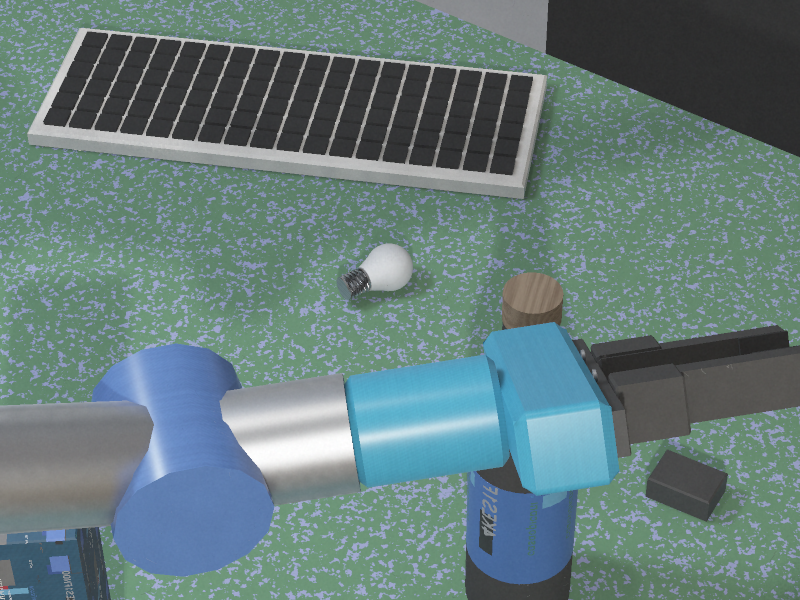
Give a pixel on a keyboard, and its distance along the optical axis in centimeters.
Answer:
[294,112], 145.6 centimeters

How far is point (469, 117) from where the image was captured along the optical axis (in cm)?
145.3

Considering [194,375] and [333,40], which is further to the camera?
[333,40]

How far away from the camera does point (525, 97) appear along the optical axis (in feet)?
4.815

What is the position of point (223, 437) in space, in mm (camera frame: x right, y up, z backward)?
(-69, -53, -788)

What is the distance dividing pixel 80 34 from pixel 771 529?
0.664 meters

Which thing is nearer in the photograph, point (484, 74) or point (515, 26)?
point (484, 74)

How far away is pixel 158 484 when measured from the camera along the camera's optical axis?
77.1cm

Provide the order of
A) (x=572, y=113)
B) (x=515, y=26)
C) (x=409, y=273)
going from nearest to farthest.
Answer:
(x=409, y=273)
(x=572, y=113)
(x=515, y=26)

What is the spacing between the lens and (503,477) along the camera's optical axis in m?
1.057

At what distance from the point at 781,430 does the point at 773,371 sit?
1.533 ft

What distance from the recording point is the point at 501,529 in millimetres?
1085

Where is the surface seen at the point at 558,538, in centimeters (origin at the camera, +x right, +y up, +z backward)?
(8.6, -12.9, -109.6)

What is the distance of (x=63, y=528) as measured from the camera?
78.2 cm

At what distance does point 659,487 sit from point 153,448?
489 mm

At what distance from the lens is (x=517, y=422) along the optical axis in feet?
2.461

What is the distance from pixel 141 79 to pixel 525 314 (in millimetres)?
582

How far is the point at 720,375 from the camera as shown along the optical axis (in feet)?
2.602
